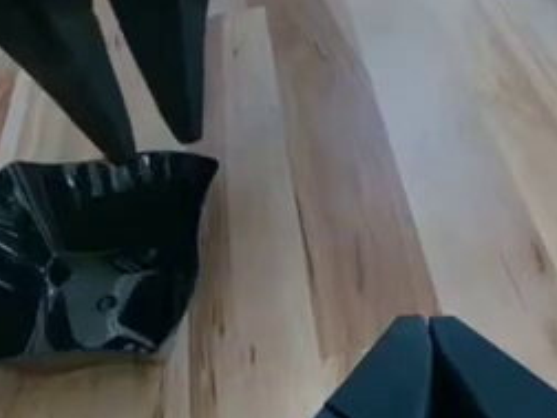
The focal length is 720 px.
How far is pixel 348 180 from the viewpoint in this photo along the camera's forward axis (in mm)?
299

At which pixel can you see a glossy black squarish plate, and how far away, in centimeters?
(69, 264), 28.8 centimeters

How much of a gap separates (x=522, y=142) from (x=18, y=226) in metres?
0.202

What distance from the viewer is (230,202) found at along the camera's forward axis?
302 millimetres

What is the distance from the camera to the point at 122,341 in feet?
0.842

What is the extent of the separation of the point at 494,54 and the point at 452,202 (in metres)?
0.103

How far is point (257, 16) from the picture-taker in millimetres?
400

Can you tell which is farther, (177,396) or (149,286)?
(149,286)

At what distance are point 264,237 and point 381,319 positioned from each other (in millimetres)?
61

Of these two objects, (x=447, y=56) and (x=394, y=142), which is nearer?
(x=394, y=142)

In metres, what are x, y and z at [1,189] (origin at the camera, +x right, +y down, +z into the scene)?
(-0.099, -0.007, 0.275)

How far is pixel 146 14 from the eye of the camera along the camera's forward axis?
280 millimetres

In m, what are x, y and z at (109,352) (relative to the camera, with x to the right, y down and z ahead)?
(-0.056, 0.049, 0.253)

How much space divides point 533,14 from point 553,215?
0.143m

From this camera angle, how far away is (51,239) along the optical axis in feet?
0.944

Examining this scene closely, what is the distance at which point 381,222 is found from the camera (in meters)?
0.279

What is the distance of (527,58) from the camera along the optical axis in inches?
13.20
